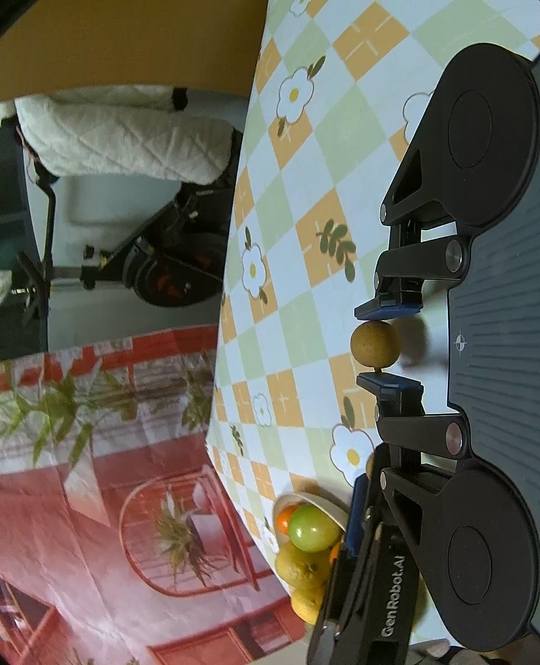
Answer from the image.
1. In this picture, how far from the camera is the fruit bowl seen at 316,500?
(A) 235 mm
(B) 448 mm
A
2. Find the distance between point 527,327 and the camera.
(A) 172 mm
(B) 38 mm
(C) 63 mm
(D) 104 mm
B
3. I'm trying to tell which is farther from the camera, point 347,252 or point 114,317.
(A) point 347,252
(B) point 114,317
B
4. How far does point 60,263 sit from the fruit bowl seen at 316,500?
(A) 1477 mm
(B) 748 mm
A
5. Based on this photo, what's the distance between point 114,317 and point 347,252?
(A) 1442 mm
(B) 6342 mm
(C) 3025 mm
A
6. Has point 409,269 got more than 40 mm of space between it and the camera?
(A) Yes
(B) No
A
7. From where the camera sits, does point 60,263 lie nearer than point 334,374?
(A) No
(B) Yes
A
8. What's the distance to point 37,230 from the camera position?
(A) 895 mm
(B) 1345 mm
A
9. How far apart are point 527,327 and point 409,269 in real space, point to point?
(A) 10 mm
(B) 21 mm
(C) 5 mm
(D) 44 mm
D
